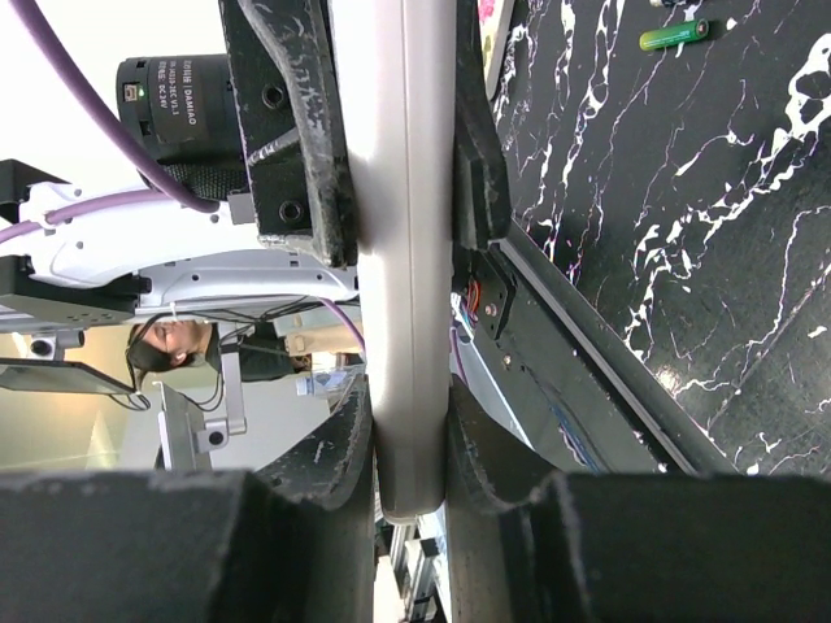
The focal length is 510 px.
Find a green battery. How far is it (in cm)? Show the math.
Pixel: (691, 31)
Edge pixels: (641, 42), (708, 28)
Size in the image = sqrt((708 - 641)^2 + (42 - 28)^2) = 68 px
Physical size: about 4.0 cm
Distance from the camera = focal length * physical size / size in the image = 510 * 4.0 / 68 = 30.0 cm
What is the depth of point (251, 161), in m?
0.136
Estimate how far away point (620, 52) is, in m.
0.340
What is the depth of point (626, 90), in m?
0.337
